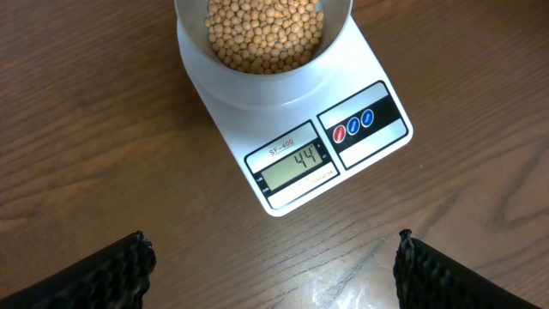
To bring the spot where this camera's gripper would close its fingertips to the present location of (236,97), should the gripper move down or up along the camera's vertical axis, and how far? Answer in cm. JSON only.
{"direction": "up", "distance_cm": 8.0}

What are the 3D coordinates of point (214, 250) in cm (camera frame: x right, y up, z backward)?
(-5.8, -8.8, -25.6)

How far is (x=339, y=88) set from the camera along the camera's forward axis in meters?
0.244

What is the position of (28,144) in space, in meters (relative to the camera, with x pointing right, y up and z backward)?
(-0.234, 0.009, -0.259)

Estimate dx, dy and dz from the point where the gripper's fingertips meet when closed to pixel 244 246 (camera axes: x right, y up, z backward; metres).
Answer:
(-0.029, -0.051, -0.161)

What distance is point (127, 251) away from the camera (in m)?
0.087

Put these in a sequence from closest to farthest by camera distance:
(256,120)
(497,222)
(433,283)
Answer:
(433,283) → (256,120) → (497,222)

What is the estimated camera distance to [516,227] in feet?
0.855

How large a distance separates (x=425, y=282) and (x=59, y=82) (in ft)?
1.077

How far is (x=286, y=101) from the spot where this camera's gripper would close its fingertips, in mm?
157

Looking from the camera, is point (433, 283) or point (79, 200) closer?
point (433, 283)

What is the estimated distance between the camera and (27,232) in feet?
0.834

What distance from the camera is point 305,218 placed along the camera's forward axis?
0.259 meters

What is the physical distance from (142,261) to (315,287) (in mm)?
197

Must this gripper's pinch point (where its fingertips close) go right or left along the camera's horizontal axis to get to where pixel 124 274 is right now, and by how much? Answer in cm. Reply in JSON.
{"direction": "left", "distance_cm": 4.6}

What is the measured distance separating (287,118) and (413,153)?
126 millimetres

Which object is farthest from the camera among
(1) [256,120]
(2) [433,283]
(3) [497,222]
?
(3) [497,222]

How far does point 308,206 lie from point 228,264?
0.091 metres

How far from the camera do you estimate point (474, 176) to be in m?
0.263

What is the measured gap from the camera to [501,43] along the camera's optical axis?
0.272 metres

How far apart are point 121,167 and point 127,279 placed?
0.200 metres

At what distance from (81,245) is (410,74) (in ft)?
1.146

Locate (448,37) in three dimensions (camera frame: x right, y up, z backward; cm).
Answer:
(16.9, 11.5, -27.1)

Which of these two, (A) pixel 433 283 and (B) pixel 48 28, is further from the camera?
(B) pixel 48 28

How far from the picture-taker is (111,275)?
0.079 metres

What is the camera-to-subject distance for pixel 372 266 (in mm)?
257

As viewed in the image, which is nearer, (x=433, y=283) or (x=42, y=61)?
(x=433, y=283)
